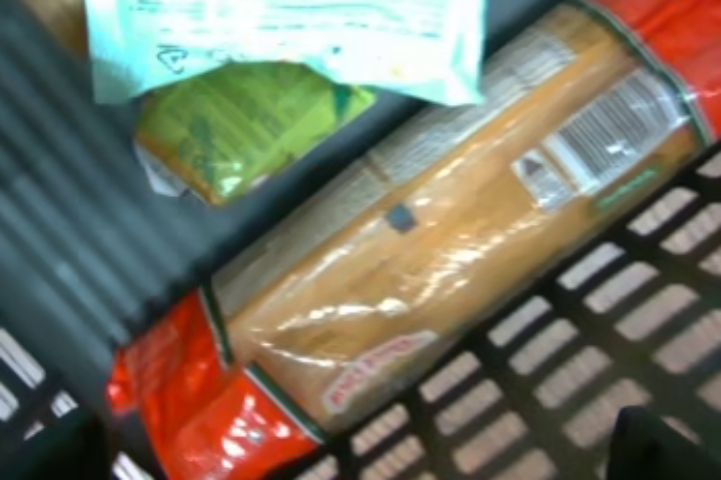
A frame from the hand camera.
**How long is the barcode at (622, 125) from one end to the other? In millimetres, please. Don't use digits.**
forty-seven millimetres

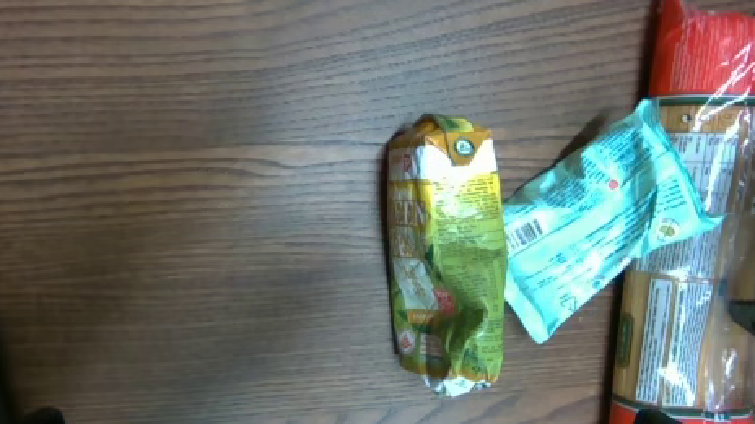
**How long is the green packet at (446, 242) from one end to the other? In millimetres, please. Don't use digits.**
one hundred forty-four millimetres

